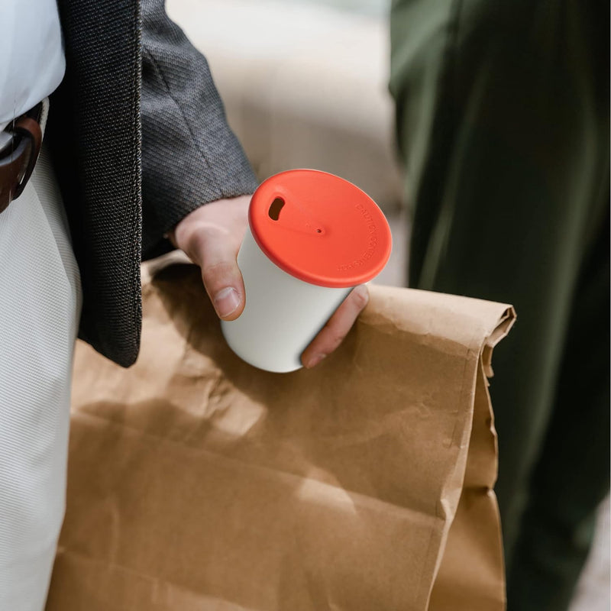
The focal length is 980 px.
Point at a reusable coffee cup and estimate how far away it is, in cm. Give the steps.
Pixel: (302, 263)
Opposite edges: (253, 363), (341, 179)
Span in pixels = √((341 - 253)² + (363 - 179)²) = 204 px
Actual span ≈ 12.3 cm
Depth = focal length · actual span / span in pixels = 980 · 12.3 / 204 = 59.1 cm
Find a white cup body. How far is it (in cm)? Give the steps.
Pixel: (277, 311)
Opposite edges: (248, 227), (282, 371)
Span in pixels = √((282 - 248)² + (371 - 227)²) = 148 px
Actual span ≈ 9.1 cm
Depth = focal length · actual span / span in pixels = 980 · 9.1 / 148 = 60.3 cm
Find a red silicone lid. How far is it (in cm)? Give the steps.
Pixel: (319, 227)
Opposite edges: (253, 195), (386, 260)
Span in pixels = √((386 - 253)² + (260 - 195)²) = 148 px
Actual span ≈ 8.7 cm
Depth = focal length · actual span / span in pixels = 980 · 8.7 / 148 = 57.6 cm
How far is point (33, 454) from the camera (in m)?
0.553
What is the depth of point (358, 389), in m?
0.641
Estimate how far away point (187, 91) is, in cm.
66.7
